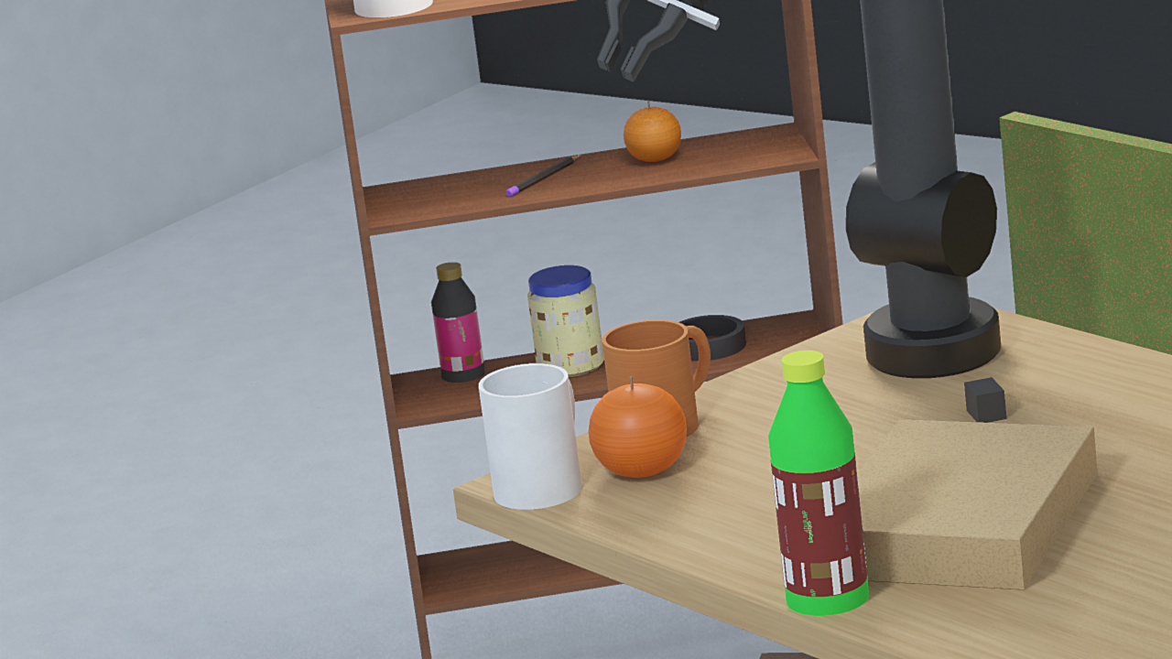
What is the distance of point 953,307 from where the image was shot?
3033 millimetres

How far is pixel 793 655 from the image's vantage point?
4.52 m

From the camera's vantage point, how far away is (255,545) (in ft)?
17.03

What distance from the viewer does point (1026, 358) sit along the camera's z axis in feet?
9.99

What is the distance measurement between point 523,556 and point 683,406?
4.831ft

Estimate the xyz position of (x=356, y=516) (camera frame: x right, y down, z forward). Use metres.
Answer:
(-0.335, 0.273, 5.246)

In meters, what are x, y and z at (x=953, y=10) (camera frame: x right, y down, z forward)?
(0.668, -0.580, 6.533)

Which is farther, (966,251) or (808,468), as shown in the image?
(966,251)

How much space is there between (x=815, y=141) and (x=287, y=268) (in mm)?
2319

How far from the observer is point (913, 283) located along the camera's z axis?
3.02m

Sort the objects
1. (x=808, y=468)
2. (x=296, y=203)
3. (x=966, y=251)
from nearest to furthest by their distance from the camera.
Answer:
(x=808, y=468) → (x=966, y=251) → (x=296, y=203)

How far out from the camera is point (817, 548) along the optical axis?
259.4 cm

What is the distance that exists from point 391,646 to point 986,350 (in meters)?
1.92

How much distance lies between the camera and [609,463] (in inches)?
113.24

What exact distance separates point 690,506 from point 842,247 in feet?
10.85

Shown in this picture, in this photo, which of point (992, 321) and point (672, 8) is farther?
point (992, 321)

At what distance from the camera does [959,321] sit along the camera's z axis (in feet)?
9.97
